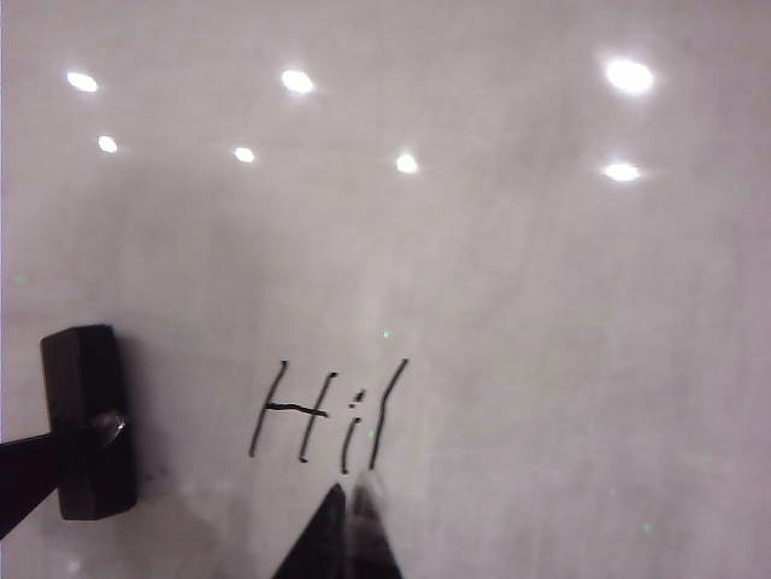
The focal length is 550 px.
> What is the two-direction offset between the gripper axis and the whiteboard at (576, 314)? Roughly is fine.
Right by 0.10 metres; down by 0.04 metres.
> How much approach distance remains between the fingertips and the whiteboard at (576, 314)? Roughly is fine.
0.16 metres.
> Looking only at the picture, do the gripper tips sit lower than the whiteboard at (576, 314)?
Yes.
